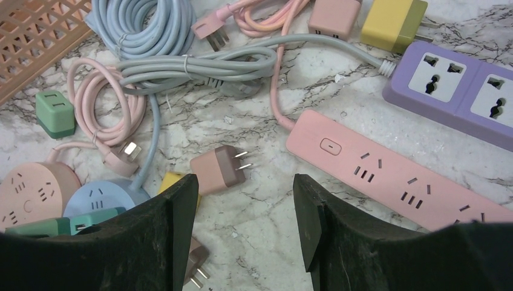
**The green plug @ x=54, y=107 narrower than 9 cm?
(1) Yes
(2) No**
(1) Yes

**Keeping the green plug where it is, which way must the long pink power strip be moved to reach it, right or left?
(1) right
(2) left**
(2) left

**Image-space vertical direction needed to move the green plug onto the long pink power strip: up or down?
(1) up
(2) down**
(2) down

